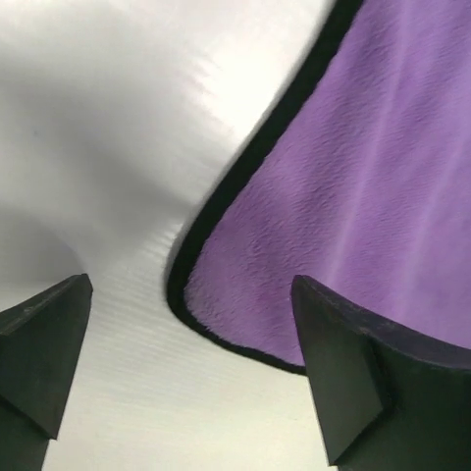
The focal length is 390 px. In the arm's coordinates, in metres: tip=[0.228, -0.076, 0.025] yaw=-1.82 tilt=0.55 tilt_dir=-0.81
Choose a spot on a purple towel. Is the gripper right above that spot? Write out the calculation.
Purple towel: at (383, 196)
Spot straight below the gripper: (179, 263)
Gap right in the picture ~ 0.100 m
Gap up in the picture ~ 0.019 m
Picture right, in the arm's axes = (cos(yaw), sin(yaw)) = (cos(-1.82), sin(-1.82)) = (-0.247, -0.969)
Picture up, in the arm's axes = (-sin(yaw), cos(yaw)) = (0.969, -0.247)
Move = gap right * picture right + gap up * picture up = 0.100 * (-0.247, -0.969) + 0.019 * (0.969, -0.247) = (-0.006, -0.102) m
New position = tip + move = (0.228, -0.076) + (-0.006, -0.102) = (0.222, -0.178) m
Distance to move = sqrt((-0.006)**2 + (-0.102)**2) = 0.102 m
Lined up (within 0.02 m)? 0.102 >= 0.02, so no
